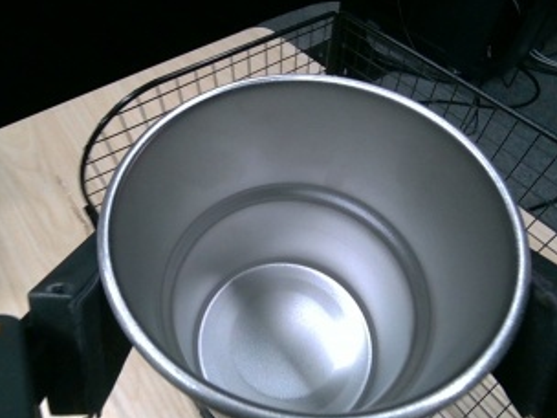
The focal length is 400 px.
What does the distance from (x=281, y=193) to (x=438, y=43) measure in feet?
5.553

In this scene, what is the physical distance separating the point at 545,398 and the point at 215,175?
0.075m

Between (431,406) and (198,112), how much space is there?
0.065 m

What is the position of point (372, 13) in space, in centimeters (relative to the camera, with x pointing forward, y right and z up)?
(149.5, 34.8, 72.5)

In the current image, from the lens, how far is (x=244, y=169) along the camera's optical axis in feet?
0.324

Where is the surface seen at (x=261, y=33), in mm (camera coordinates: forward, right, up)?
(557, -25, 246)

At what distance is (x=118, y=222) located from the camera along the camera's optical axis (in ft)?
0.222

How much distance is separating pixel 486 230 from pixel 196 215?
0.062 meters

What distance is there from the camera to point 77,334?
61 mm

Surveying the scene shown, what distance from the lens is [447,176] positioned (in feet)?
0.266

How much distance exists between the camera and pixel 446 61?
5.162 feet

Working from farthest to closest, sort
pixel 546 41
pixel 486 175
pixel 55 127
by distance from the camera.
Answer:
pixel 546 41, pixel 55 127, pixel 486 175

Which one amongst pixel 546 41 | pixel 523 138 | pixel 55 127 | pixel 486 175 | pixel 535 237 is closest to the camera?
pixel 486 175

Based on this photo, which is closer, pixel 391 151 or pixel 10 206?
pixel 391 151

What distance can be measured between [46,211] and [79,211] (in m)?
0.032

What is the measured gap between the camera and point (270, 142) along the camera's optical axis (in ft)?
0.313

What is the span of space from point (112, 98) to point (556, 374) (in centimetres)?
49.7

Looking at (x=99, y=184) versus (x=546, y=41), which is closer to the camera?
(x=99, y=184)

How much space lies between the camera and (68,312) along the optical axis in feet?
0.195

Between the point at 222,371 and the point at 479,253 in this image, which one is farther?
the point at 222,371

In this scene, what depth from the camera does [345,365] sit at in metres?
0.108

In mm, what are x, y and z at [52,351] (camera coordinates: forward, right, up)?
(62, -37, -23)

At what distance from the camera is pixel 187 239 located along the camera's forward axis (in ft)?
0.322
